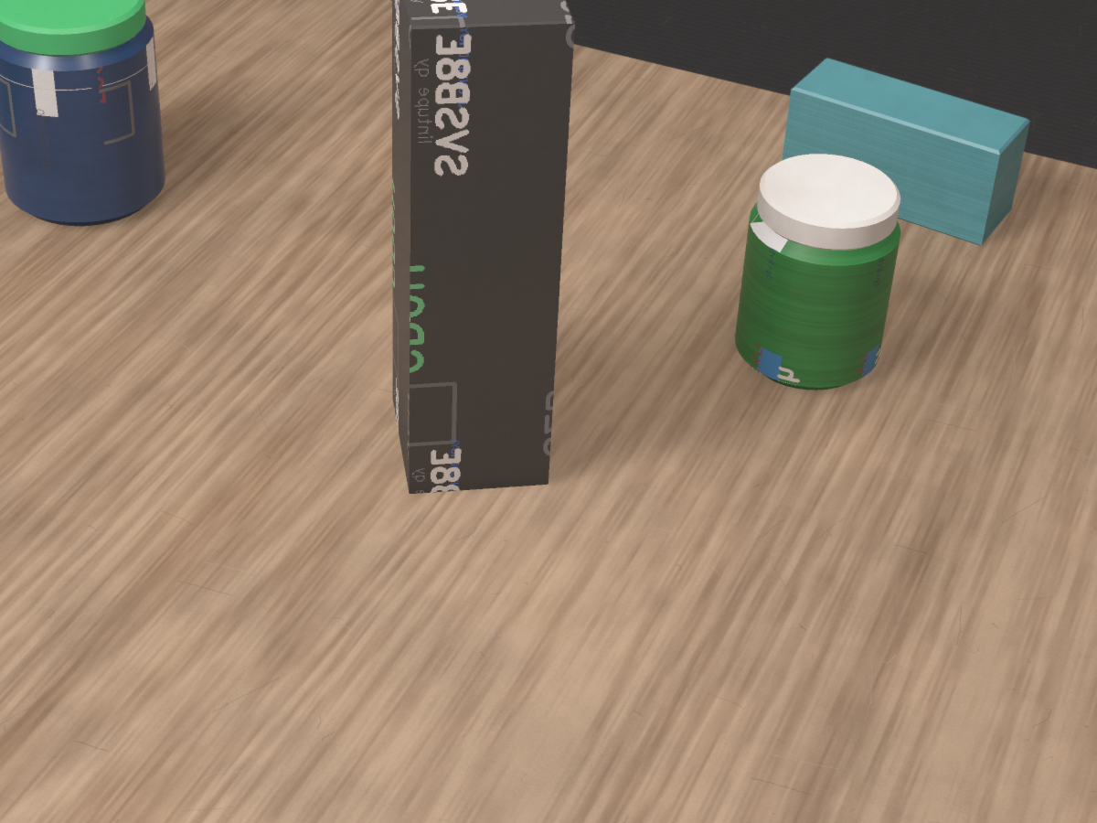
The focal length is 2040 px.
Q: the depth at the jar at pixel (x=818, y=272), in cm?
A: 92.2 centimeters
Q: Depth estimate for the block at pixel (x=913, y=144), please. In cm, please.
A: 106.8 centimeters
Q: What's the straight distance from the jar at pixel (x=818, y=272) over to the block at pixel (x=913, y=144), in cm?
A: 17.8 centimeters
